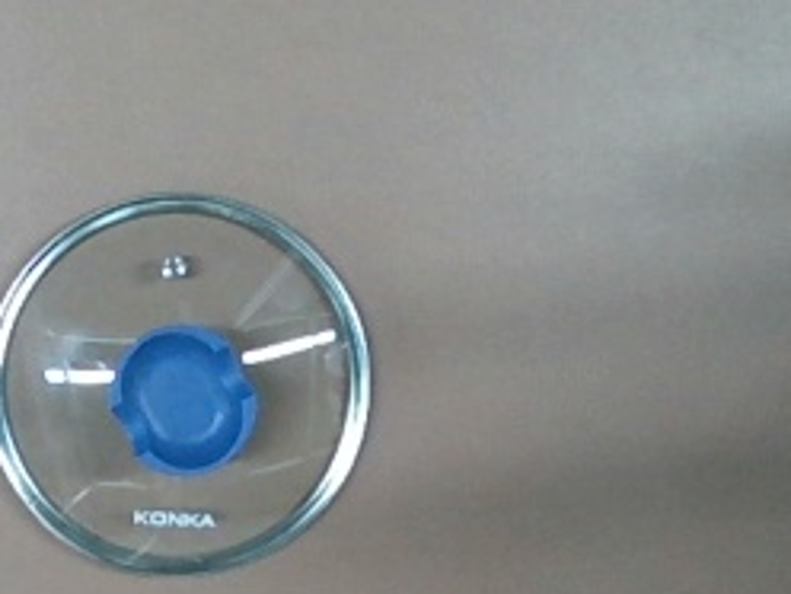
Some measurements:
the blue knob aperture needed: 2.1in
